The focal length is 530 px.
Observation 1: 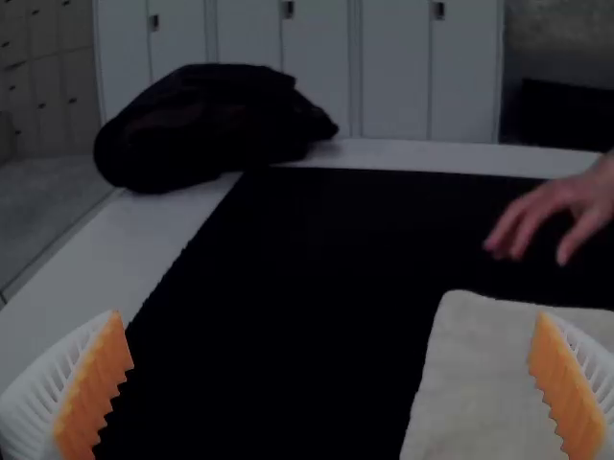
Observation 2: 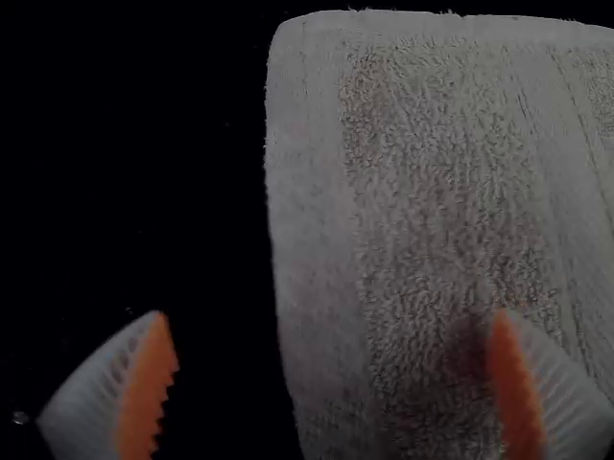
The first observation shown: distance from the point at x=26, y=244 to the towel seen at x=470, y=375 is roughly 2.51 meters
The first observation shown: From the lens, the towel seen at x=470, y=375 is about 0.41 meters away.
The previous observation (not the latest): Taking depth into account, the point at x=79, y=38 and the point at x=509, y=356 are 3.68 meters apart.
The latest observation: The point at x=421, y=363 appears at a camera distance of 0.12 meters.
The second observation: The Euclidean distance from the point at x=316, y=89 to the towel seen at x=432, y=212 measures 0.04 meters.
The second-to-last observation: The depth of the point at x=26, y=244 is 2.27 meters.
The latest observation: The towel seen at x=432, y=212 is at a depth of 0.12 meters.
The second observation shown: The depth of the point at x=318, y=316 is 0.12 meters.
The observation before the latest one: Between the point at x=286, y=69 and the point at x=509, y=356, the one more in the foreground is the point at x=509, y=356.
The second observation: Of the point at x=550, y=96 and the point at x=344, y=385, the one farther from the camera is the point at x=550, y=96.
